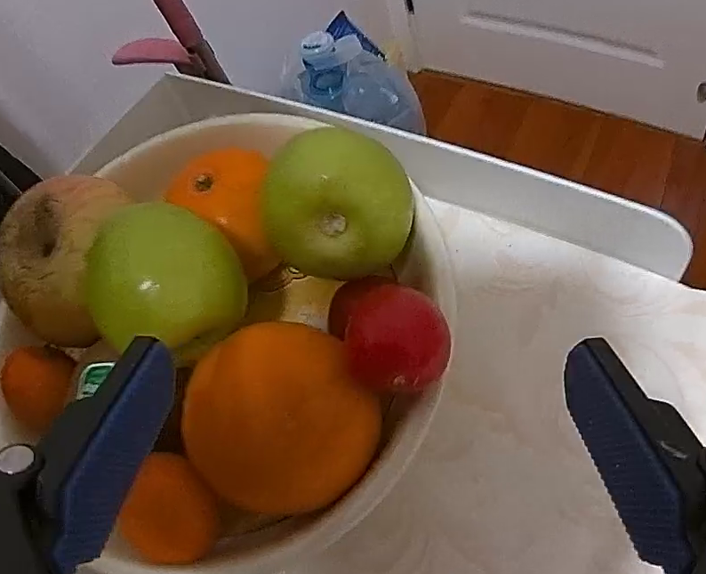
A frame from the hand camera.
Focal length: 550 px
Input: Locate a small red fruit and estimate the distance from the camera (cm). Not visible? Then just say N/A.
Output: <396, 338>, 15.3 cm
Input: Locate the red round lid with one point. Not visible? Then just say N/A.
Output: N/A
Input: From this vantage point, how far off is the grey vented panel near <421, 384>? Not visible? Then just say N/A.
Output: N/A
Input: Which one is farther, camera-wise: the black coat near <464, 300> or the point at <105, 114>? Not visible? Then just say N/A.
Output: N/A
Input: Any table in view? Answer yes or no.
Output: yes
